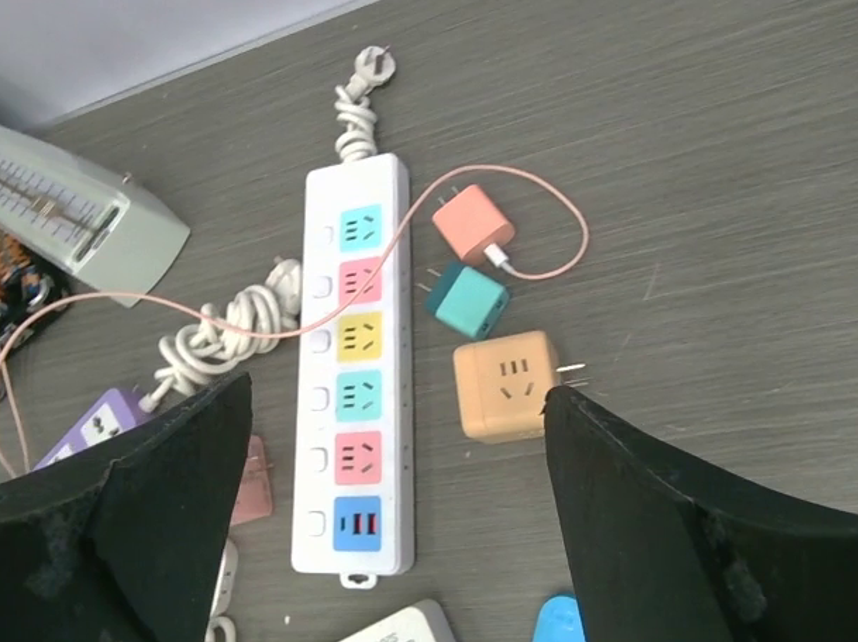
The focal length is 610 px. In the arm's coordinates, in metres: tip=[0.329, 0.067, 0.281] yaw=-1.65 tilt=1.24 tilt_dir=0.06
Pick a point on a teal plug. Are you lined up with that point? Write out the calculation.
Teal plug: at (464, 300)
Where the gripper would land if lowered straight down: (563, 482)
Error right in the picture ~ -0.053 m
Error up in the picture ~ 0.119 m
Picture right, in the arm's axes = (cos(yaw), sin(yaw)) = (cos(-1.65), sin(-1.65)) = (-0.079, -0.997)
Picture up, in the arm's axes = (-sin(yaw), cos(yaw)) = (0.997, -0.079)
Move = error right * picture right + error up * picture up = -0.053 * (-0.079, -0.997) + 0.119 * (0.997, -0.079) = (0.123, 0.043) m
Goal = tip + move = (0.329, 0.067) + (0.123, 0.043) = (0.452, 0.110) m
Length of the move = sqrt(0.123**2 + 0.043**2) = 0.130 m
Lined up (within 0.02 m)? 0.130 >= 0.02, so no
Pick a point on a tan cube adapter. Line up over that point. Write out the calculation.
Tan cube adapter: at (506, 387)
Where the gripper would land if lowered straight down: (563, 482)
Error right in the picture ~ -0.020 m
Error up in the picture ~ 0.050 m
Picture right, in the arm's axes = (cos(yaw), sin(yaw)) = (cos(-1.65), sin(-1.65)) = (-0.079, -0.997)
Picture up, in the arm's axes = (-sin(yaw), cos(yaw)) = (0.997, -0.079)
Move = error right * picture right + error up * picture up = -0.020 * (-0.079, -0.997) + 0.050 * (0.997, -0.079) = (0.051, 0.016) m
Goal = tip + move = (0.329, 0.067) + (0.051, 0.016) = (0.380, 0.083) m
Length of the move = sqrt(0.051**2 + 0.016**2) = 0.053 m
Lined up before the move (within 0.02 m)? 0.053 >= 0.02, so no
